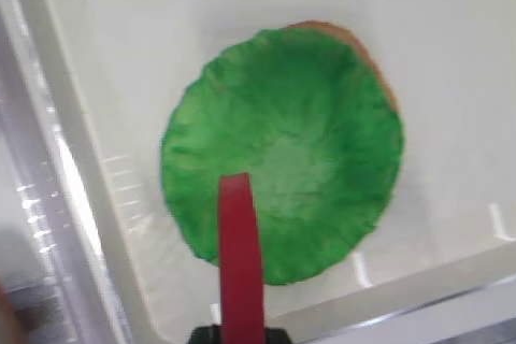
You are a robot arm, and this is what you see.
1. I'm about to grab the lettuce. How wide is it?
119 mm
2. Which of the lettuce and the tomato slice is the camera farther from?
the lettuce
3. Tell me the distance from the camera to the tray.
281 mm
